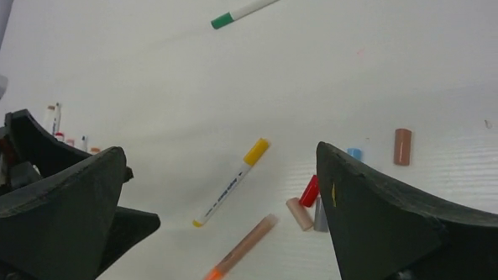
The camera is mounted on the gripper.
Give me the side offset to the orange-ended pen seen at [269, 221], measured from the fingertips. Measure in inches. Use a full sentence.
The TCP must translate sideways to align with the orange-ended pen seen at [269, 221], by 1.7 inches right.
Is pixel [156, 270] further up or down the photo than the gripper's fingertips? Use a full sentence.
Pixel [156, 270] is further down in the photo.
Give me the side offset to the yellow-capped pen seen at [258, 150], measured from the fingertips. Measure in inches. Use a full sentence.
The TCP must translate sideways to align with the yellow-capped pen seen at [258, 150], by 1.4 inches right.
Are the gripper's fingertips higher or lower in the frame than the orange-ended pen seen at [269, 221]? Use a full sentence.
The gripper's fingertips are higher in the frame.
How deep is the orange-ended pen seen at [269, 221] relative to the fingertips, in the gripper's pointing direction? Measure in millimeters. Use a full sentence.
Depth-wise, along the approach, the orange-ended pen seen at [269, 221] lies in front of the fingers by 44 millimeters.
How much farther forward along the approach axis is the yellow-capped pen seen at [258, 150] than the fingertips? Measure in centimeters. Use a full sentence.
The axial distance from the jaws to the yellow-capped pen seen at [258, 150] is 11.1 centimeters.
